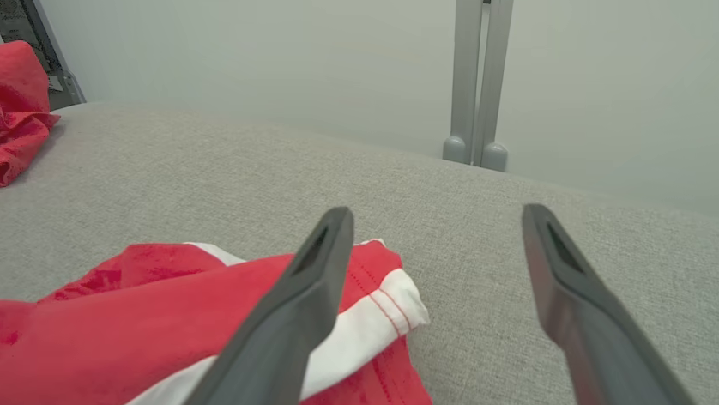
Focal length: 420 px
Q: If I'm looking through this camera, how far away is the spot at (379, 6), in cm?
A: 63.7 cm
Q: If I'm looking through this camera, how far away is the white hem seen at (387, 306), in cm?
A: 16.8 cm
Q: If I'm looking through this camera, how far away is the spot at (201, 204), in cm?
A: 35.8 cm
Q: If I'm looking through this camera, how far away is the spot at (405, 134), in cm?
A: 74.0 cm
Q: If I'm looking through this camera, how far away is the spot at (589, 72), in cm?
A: 53.7 cm
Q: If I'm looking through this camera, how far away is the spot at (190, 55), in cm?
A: 88.7 cm
